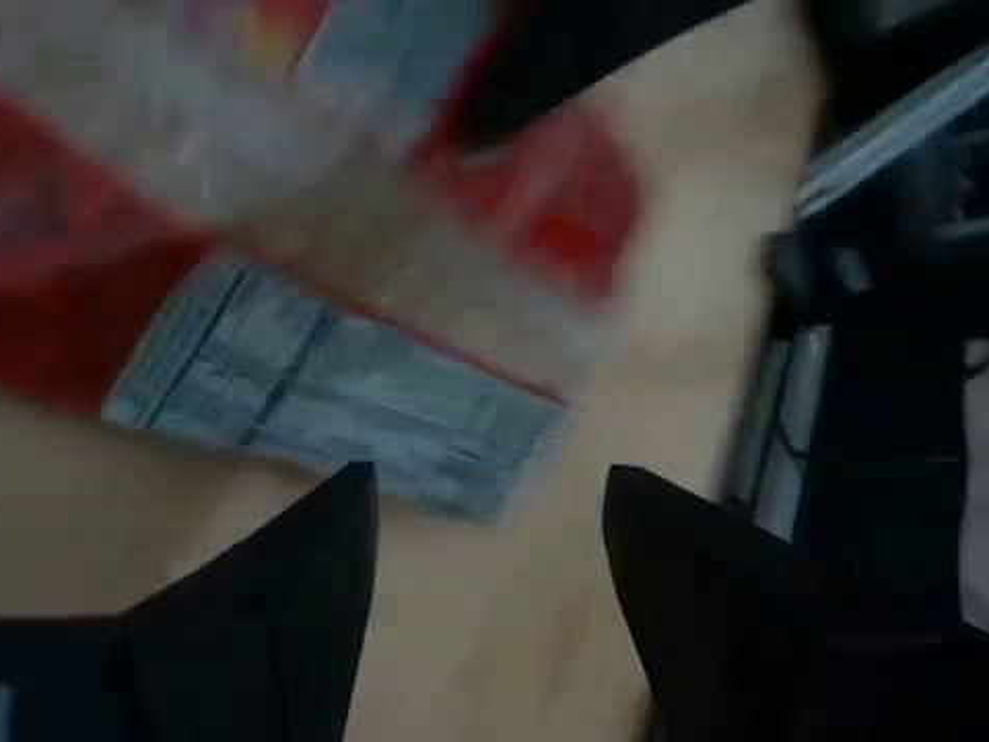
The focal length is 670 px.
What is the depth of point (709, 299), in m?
0.310
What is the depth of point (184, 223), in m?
0.137
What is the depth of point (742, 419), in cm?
33.0
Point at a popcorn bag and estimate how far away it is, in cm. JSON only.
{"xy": [85, 215], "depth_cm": 12.5}
